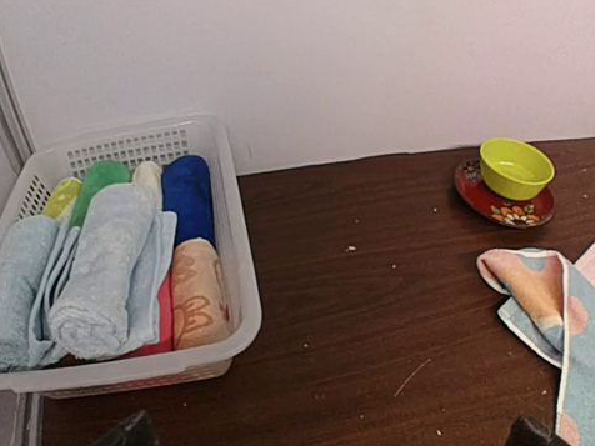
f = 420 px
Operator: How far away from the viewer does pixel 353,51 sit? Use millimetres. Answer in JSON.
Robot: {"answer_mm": 518}
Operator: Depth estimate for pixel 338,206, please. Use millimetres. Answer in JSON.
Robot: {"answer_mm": 551}
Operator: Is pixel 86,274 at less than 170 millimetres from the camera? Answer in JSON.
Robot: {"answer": false}
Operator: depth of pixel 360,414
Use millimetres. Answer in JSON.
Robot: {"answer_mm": 345}
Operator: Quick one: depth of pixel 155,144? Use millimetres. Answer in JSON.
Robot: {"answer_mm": 522}
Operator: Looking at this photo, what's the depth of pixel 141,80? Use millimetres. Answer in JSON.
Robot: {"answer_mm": 485}
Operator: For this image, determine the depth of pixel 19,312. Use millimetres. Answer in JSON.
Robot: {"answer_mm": 288}
